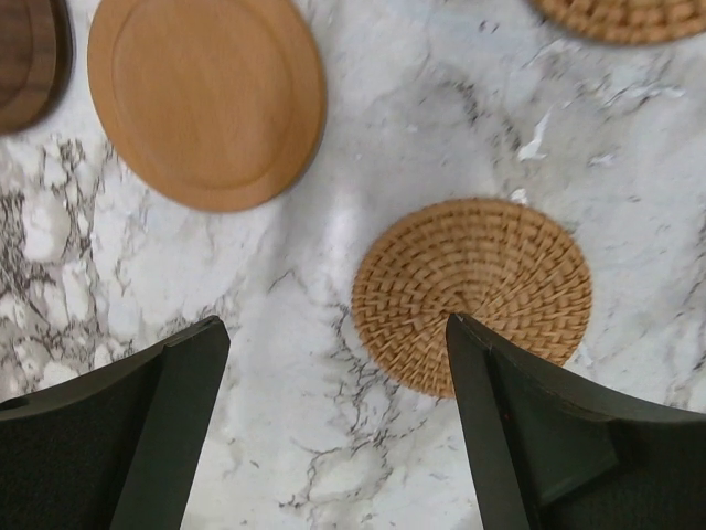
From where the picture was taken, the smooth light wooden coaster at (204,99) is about 15.9 centimeters away.
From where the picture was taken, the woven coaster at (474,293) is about 18.0 centimeters away.
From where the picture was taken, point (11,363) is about 23.8 centimeters away.
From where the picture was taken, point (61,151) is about 18.1 centimeters away.
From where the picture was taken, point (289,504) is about 26.0 centimeters away.
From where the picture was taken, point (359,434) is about 22.9 centimeters away.
